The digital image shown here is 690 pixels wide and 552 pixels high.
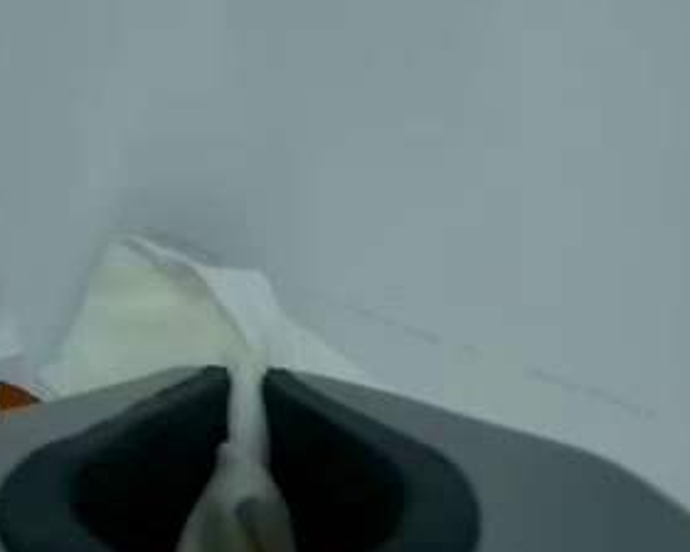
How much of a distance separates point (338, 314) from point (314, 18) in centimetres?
25.5

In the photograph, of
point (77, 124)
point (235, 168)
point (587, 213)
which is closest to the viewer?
point (587, 213)

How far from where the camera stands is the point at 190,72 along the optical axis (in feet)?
1.087

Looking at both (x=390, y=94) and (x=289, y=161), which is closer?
(x=390, y=94)

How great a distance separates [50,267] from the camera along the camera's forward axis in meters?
0.588

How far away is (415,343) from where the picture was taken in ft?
1.019

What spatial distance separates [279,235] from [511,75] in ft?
0.747

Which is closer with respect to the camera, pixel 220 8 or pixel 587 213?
pixel 587 213

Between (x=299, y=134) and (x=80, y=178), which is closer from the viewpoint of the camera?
(x=299, y=134)

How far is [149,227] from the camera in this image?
41.8cm

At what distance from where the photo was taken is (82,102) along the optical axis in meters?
0.427

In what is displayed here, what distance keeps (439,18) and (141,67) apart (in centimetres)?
35.0

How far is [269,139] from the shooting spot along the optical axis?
31.6 cm

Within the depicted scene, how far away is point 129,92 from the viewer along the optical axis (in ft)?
1.244

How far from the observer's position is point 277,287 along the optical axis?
0.356 m

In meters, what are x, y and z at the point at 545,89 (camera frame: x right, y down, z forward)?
(0.138, -0.113, 0.223)

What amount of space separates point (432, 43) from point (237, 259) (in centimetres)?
26.3

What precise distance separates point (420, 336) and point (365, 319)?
4.6 cm

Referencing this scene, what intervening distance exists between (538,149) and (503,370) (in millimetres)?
158

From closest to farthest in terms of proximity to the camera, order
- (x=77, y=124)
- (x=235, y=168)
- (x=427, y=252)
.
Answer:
(x=427, y=252)
(x=235, y=168)
(x=77, y=124)

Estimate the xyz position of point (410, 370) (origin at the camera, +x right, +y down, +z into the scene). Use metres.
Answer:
(0.054, 0.077, 0.318)

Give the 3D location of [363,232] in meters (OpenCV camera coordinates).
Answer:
(0.015, -0.034, 0.304)

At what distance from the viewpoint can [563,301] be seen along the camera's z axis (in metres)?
0.258
